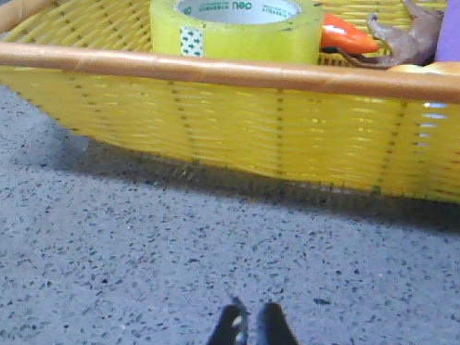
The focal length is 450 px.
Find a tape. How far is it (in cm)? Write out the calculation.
Pixel: (236, 30)
Endpoints: (151, 31), (320, 31)
Apparent size = 320 - 151 = 169 px
Real size ≈ 10.3 cm
Depth = focal length · real size / apparent size = 450 · 10.3 / 169 = 27.4 cm
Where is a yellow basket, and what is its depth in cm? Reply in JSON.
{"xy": [440, 138], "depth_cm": 17.5}
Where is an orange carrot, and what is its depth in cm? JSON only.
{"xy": [339, 34], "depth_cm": 33.9}
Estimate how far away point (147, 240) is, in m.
0.202
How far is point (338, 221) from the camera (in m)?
0.214
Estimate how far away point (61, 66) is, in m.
0.183
